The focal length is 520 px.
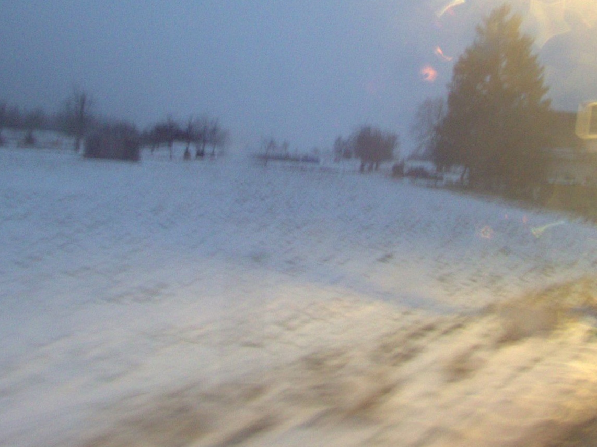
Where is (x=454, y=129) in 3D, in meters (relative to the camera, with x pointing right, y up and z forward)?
(15.71, 9.23, 53.37)

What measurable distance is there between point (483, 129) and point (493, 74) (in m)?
7.02

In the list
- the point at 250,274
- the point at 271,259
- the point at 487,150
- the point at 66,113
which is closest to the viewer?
the point at 250,274

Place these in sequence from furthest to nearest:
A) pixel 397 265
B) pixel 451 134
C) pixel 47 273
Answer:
pixel 451 134 > pixel 397 265 > pixel 47 273

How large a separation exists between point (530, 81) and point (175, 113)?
4592 cm

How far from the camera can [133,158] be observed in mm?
58674

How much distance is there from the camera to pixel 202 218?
633 inches

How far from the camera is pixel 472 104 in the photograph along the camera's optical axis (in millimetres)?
51528

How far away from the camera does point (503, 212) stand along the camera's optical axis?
27.2 metres

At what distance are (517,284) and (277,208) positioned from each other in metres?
11.1

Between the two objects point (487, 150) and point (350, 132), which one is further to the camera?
point (350, 132)

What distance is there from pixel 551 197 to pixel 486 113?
57.9ft

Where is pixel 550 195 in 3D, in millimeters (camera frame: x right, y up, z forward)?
(16895, 1878, 36152)

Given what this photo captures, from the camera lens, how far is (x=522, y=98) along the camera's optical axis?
5002 cm

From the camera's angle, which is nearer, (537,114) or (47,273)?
(47,273)

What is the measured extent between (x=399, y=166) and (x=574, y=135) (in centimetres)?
2141

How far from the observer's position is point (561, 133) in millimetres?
54022

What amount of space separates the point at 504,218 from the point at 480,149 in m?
25.8

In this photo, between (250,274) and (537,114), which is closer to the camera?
(250,274)

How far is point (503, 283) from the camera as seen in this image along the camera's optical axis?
10589mm

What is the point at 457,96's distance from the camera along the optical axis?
52746mm

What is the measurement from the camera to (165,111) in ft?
239

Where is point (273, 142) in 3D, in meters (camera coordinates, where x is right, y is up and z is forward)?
(-3.60, 11.40, 75.08)
